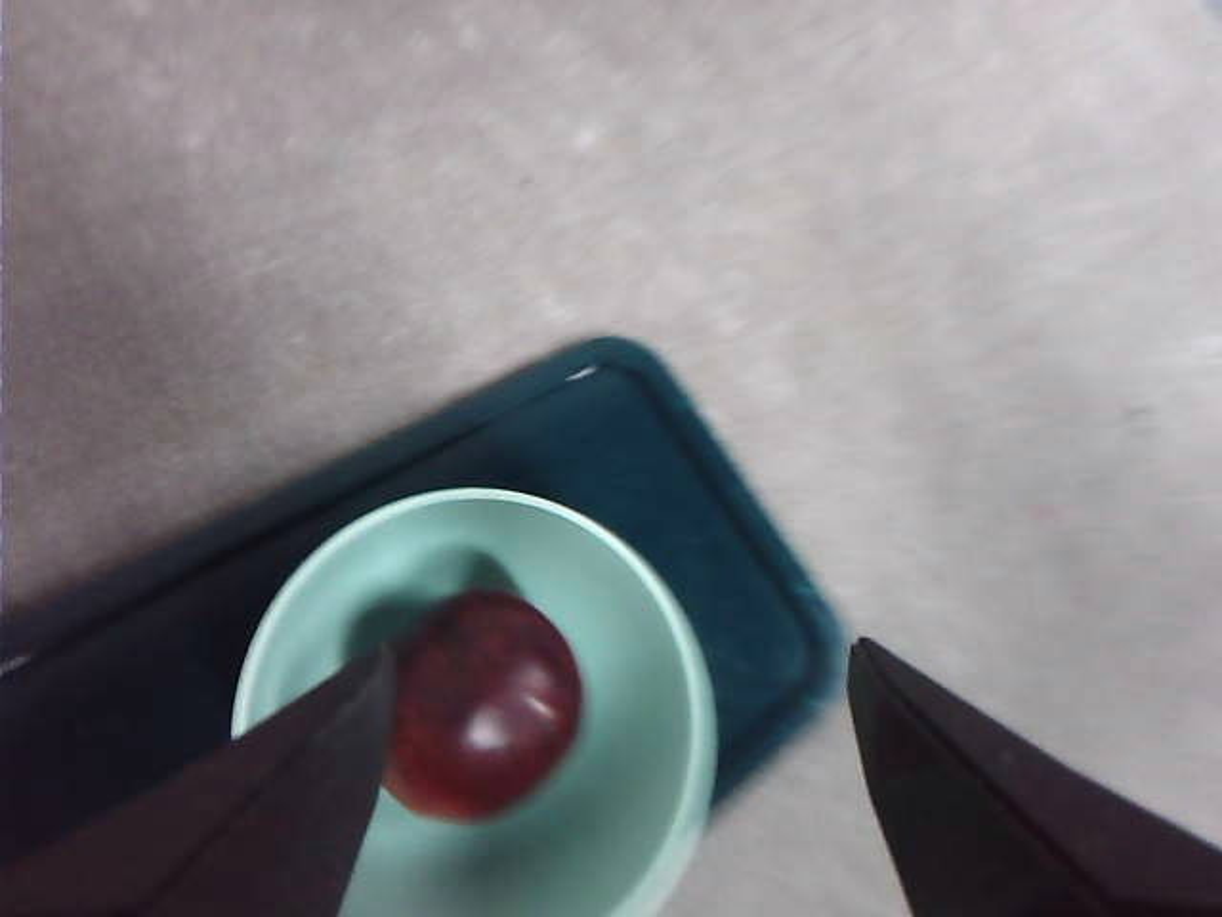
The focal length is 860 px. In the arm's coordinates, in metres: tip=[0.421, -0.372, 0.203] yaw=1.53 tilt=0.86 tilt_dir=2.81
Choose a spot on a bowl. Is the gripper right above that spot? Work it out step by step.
Bowl: pixel (650, 747)
Spot straight below the gripper: (486, 764)
Error right in the picture ~ 0.050 m
Error up in the picture ~ 0.008 m
Picture right, in the arm's axes = (cos(yaw), sin(yaw)) = (cos(1.53), sin(1.53)) = (0.041, 0.999)
Picture up, in the arm's axes = (-sin(yaw), cos(yaw)) = (-0.999, 0.041)
Move = error right * picture right + error up * picture up = 0.050 * (0.041, 0.999) + 0.008 * (-0.999, 0.041) = (-0.006, 0.050) m
Goal = tip + move = (0.421, -0.372) + (-0.006, 0.050) = (0.415, -0.322) m
Distance to move = sqrt((-0.006)**2 + 0.050**2) = 0.050 m
Lined up (within 0.02 m)? 0.050 >= 0.02, so no
